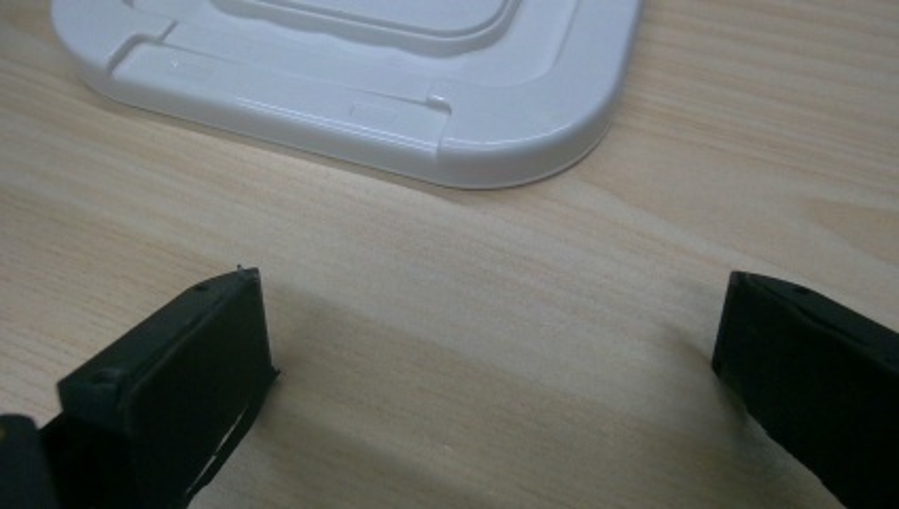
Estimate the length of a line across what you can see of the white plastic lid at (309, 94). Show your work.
True span ~ 13.9 cm
Endpoints: (107, 94), (615, 94)
Apparent span = 615 - 107 = 508 px
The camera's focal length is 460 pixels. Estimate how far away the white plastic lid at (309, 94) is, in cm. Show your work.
Depth = focal length * true span / apparent span = 460 * 13.9 / 508 = 12.6 cm
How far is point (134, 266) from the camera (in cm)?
10.8
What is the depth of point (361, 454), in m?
0.089
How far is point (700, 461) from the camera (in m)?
0.088
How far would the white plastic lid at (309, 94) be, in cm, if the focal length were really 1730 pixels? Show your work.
Depth = focal length * true span / apparent span = 1730 * 13.9 / 508 = 47.3 cm
